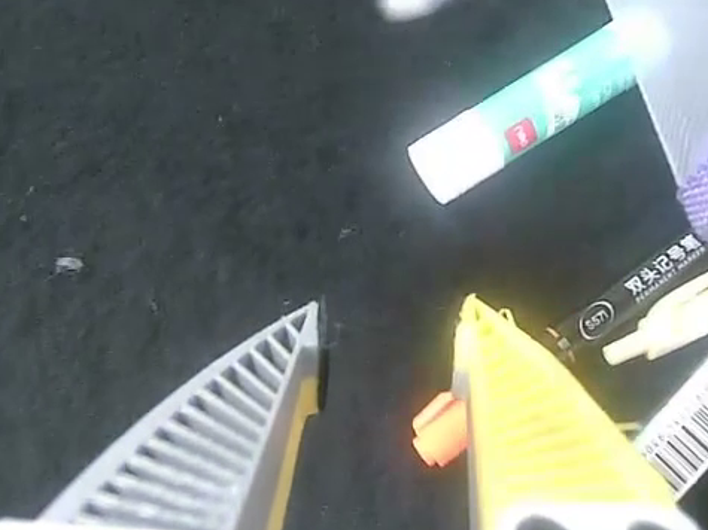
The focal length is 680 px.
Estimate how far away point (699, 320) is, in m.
0.18
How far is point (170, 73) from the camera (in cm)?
24.1
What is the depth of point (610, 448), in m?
0.09
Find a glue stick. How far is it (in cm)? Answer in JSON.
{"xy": [565, 88], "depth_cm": 19.5}
